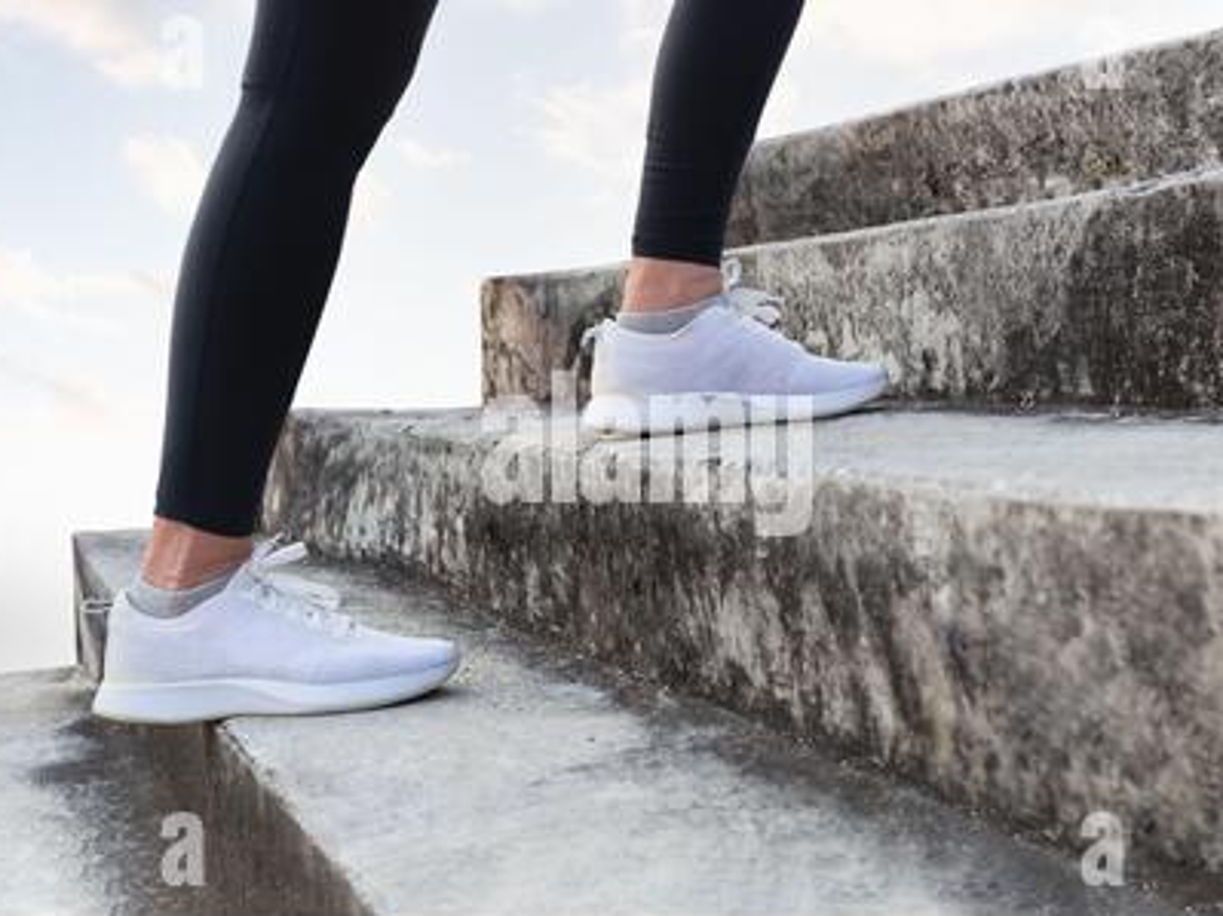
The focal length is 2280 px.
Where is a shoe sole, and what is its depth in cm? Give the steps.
Position in the image: (259, 696)
Endpoints: (93, 709), (458, 669)
Apparent size = √((458 − 93)² + (709 − 669)²) = 367 px
True size ≈ 26.6 cm
Distance from the camera = focal length × true size / apparent size = 2280 × 26.6 / 367 = 165.3 cm
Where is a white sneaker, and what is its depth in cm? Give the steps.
Position in the image: (259, 654)
Endpoints: (105, 660), (455, 651)
Apparent size = √((455 − 105)² + (660 − 651)²) = 350 px
True size ≈ 25.4 cm
Distance from the camera = focal length × true size / apparent size = 2280 × 25.4 / 350 = 165.5 cm
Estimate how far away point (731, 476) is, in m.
1.568
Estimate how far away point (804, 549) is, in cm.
149.7
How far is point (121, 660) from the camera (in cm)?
166.8
